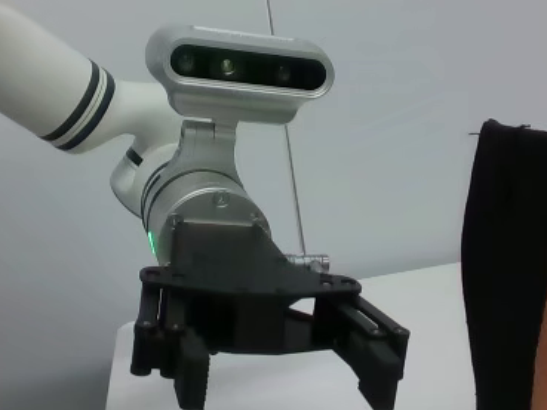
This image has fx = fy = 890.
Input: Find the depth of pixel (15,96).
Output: 21.8 inches.
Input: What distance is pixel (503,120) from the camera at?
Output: 35.0 inches.
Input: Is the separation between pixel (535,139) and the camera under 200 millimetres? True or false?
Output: False.
